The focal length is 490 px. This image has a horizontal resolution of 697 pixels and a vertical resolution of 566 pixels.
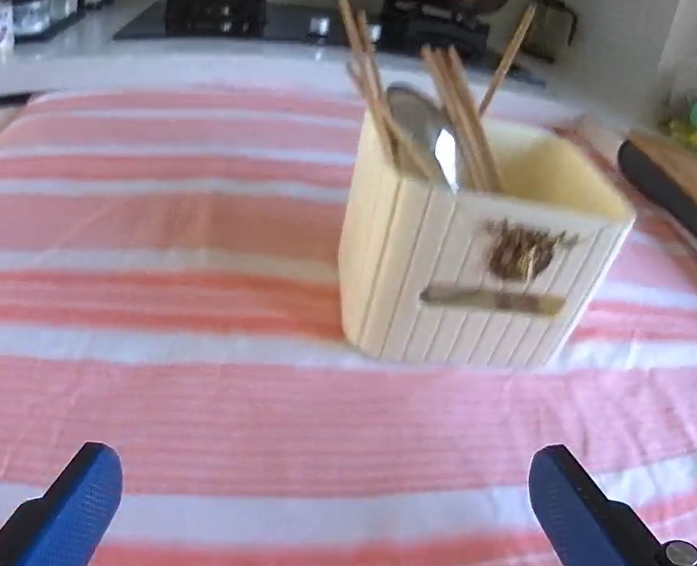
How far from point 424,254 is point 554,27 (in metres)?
1.155

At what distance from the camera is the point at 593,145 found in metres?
0.737

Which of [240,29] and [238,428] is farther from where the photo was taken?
[240,29]

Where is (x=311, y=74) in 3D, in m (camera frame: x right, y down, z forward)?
(-0.049, -0.294, 0.649)

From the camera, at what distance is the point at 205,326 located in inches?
11.82

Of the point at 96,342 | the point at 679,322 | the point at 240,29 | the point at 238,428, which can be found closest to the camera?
the point at 238,428

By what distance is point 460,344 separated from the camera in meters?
0.301

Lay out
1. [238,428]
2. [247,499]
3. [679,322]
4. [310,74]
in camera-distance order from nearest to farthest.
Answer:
[247,499]
[238,428]
[679,322]
[310,74]

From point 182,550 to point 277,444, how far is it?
77mm

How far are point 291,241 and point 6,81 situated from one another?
54.6 centimetres

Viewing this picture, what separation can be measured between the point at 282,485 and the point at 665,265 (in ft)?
1.624

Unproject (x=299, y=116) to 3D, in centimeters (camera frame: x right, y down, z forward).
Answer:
(-6.0, -21.1, 59.5)

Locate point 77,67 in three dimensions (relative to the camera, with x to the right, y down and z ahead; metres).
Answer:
(-0.372, -0.308, 0.565)

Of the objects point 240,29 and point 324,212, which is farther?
point 240,29

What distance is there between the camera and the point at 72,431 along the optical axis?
224 mm

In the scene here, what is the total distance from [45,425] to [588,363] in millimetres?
366

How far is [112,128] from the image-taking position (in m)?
0.500

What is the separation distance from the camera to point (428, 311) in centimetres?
28.3

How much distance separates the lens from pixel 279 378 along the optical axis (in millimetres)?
282

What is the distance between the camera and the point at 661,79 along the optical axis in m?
0.812

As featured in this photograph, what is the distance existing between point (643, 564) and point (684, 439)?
31.7 centimetres

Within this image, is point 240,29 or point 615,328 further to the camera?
point 240,29

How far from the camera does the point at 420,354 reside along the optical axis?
0.305m
